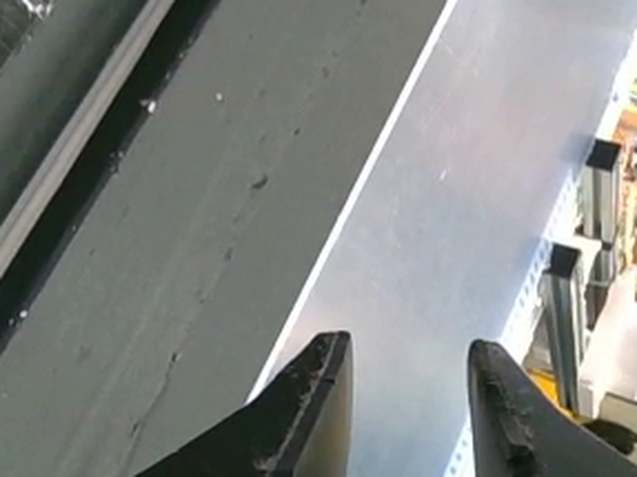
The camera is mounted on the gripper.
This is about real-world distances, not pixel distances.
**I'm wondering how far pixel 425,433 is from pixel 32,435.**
35.3 cm

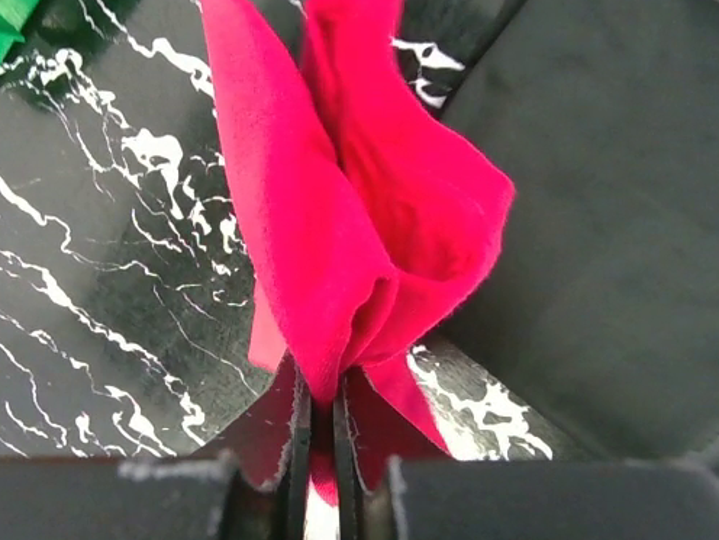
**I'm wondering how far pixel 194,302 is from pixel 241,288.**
3.4 cm

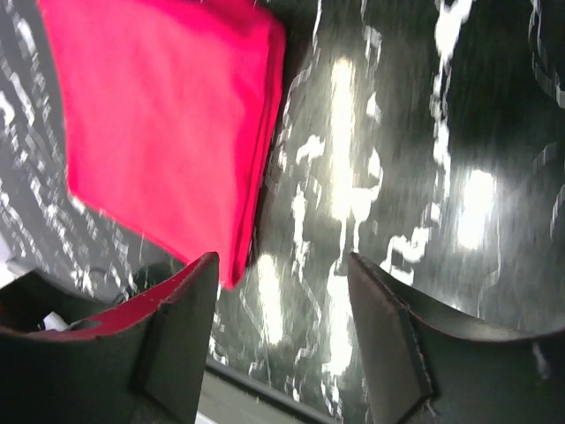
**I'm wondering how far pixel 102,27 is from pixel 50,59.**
12.9 cm

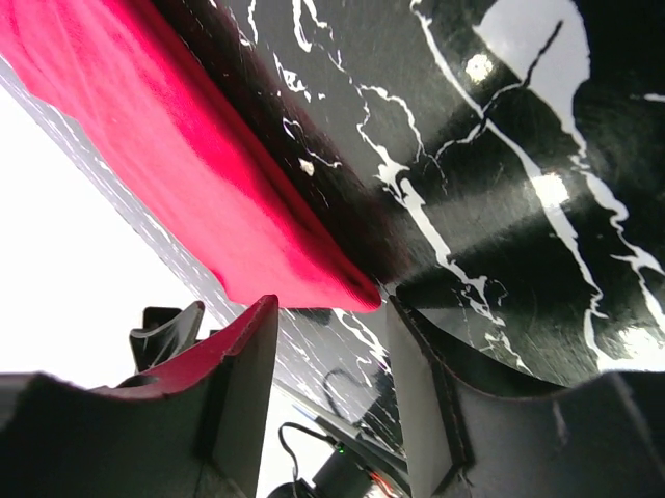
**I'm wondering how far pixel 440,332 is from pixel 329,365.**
21.0 cm

